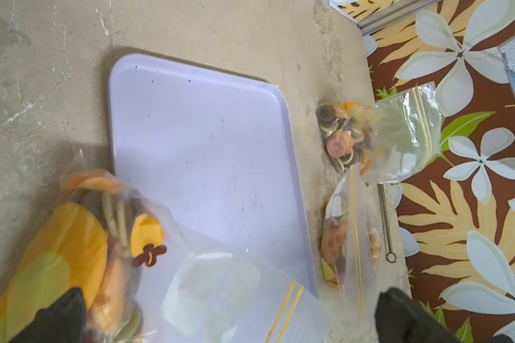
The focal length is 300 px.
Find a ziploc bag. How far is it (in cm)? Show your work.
Pixel: (385, 135)
Endpoints: (376, 102), (393, 182)
Size in the image = sqrt((393 - 376)^2 + (182 - 102)^2) = 82 px
Actual size ≈ 13.4 cm
Distance from the camera = focal length * actual size / size in the image = 300 * 13.4 / 82 = 49.0 cm
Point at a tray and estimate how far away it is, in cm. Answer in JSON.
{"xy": [202, 130], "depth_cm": 33.9}
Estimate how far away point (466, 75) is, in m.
0.682
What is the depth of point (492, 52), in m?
0.650
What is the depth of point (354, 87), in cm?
68.3
